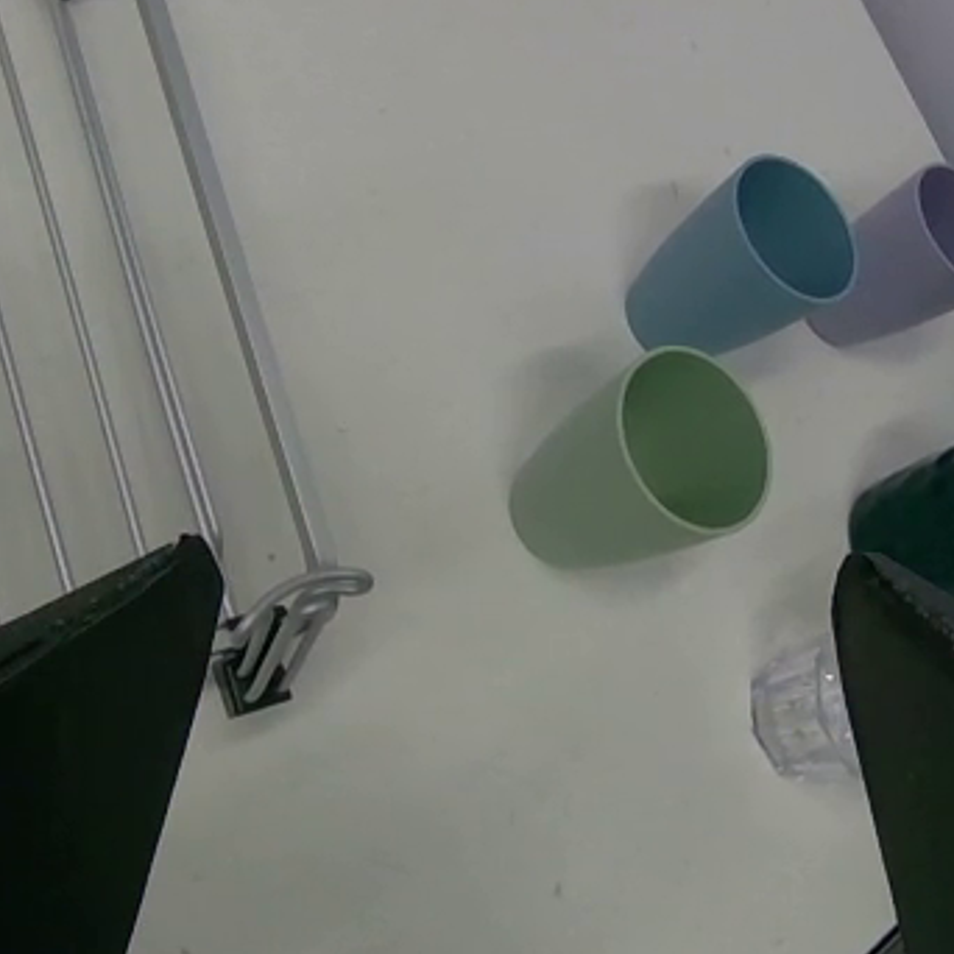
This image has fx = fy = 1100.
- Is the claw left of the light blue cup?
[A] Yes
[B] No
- [A] Yes
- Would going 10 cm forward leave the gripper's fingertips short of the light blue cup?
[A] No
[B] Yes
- [B] Yes
